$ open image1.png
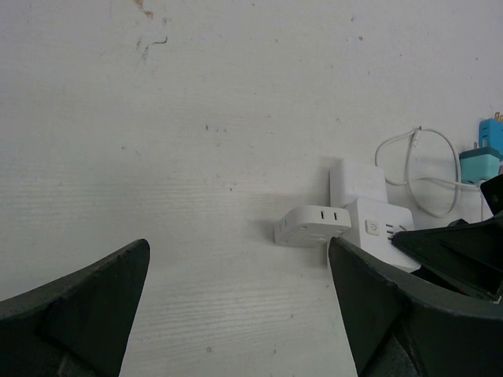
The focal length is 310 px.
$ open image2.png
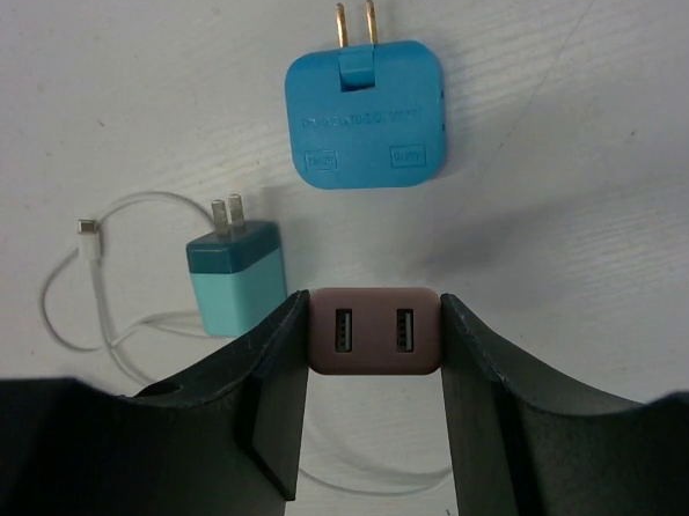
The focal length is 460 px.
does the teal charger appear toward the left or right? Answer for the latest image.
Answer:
left
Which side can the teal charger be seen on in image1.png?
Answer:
right
